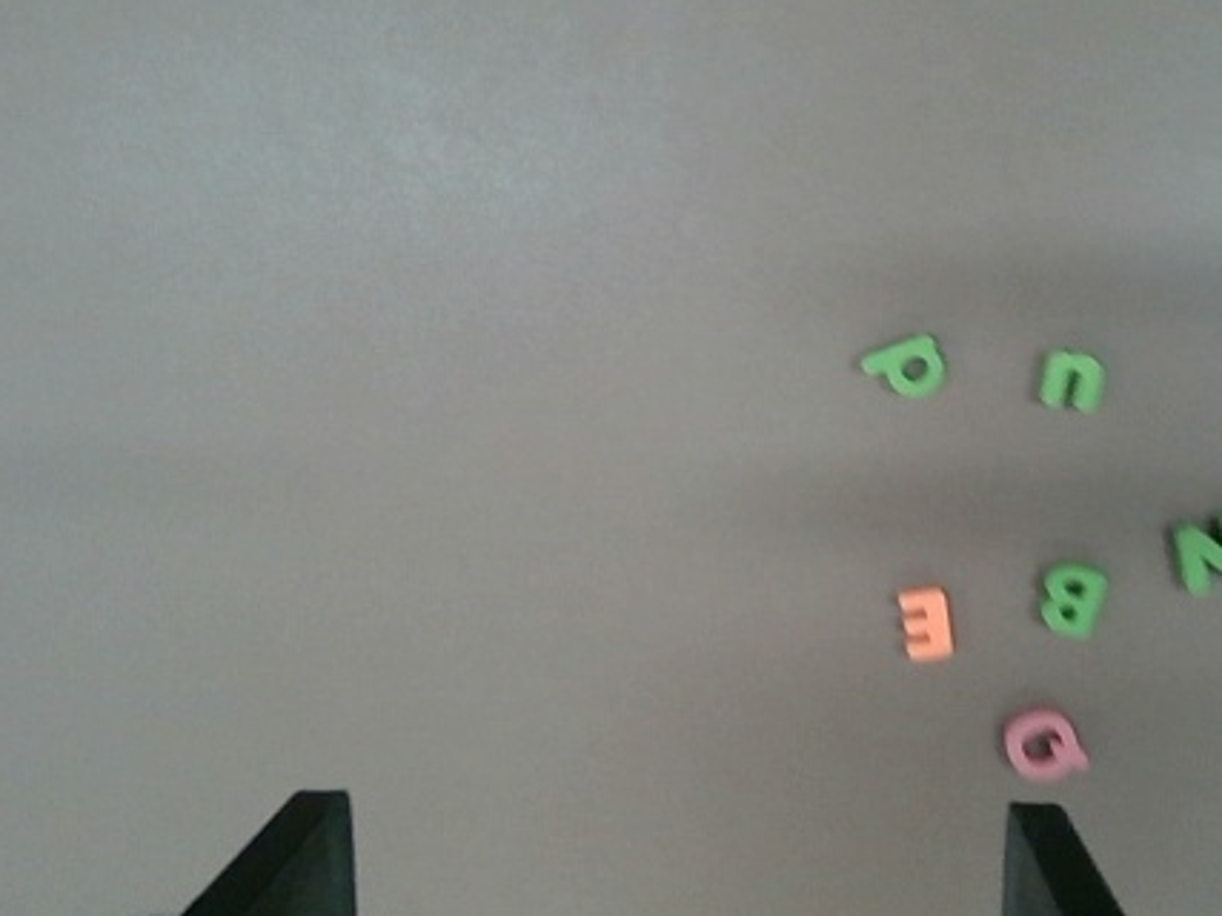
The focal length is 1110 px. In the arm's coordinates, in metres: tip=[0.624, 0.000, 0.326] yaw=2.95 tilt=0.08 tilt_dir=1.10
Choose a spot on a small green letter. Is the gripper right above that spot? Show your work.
Small green letter: at (1214, 545)
Where the gripper would land: (744, 448)
Gap right in the image ≈ 0.209 m
Gap up in the image ≈ -0.047 m
Image right, in the arm's axes = (cos(yaw), sin(yaw)) = (cos(2.95), sin(2.95)) = (-0.982, 0.190)
Image up, in the arm's axes = (-sin(yaw), cos(yaw)) = (-0.190, -0.982)
Move = gap right × image right + gap up × image up = 0.209 × (-0.982, 0.190) + (-0.047) × (-0.190, -0.982) = (-0.196, 0.086) m
New position = tip + move = (0.624, 0.000) + (-0.196, 0.086) = (0.428, 0.086) m
Length of the move = √((-0.196)² + 0.086²) = 0.214 m
Lined up (within 0.02 m)? 0.214 ≥ 0.02, so no
